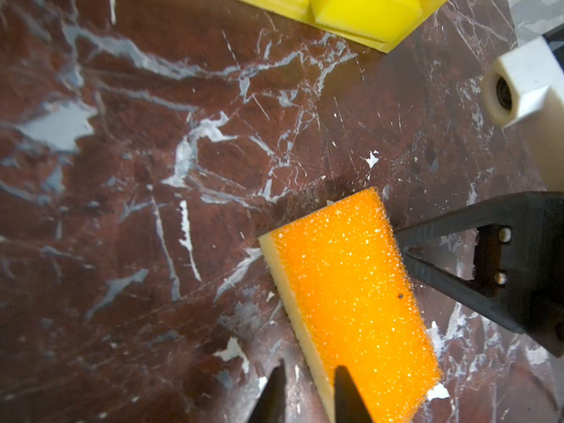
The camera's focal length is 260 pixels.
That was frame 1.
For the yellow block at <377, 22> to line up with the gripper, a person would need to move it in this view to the left.
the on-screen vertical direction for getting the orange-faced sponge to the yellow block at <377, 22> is up
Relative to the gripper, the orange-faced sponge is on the right.
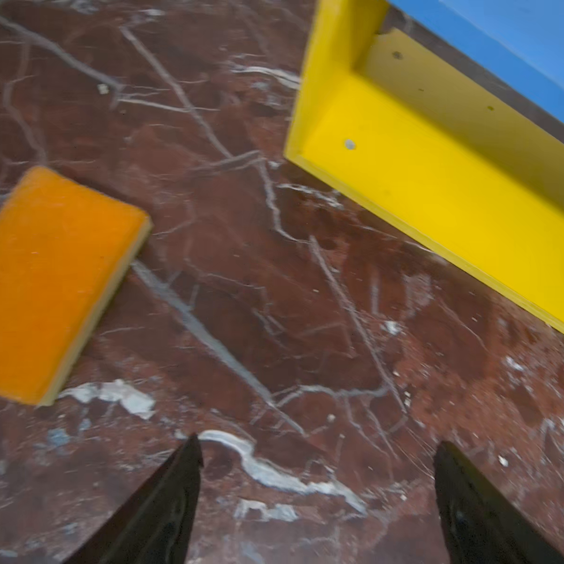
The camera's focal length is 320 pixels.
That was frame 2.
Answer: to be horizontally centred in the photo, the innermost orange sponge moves right.
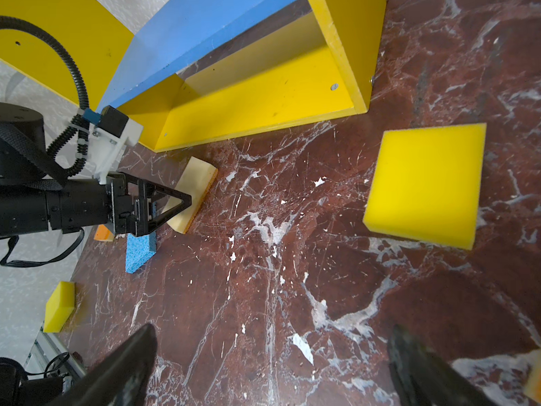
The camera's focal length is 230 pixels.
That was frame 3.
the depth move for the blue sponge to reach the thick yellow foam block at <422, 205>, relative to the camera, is closer
